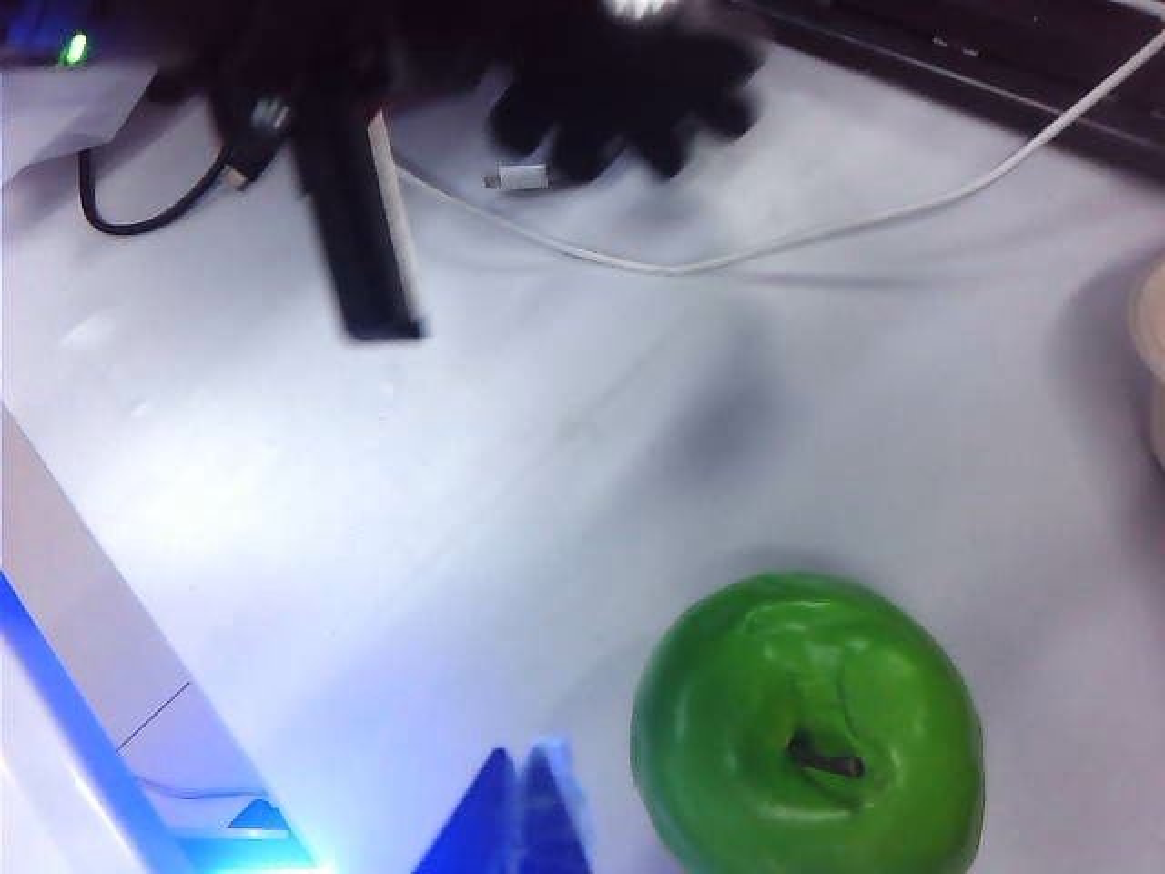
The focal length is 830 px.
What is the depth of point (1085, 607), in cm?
23.5
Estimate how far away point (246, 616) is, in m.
0.28
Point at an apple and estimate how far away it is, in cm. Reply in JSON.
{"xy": [807, 738], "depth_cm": 17.9}
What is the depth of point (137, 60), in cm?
14.7
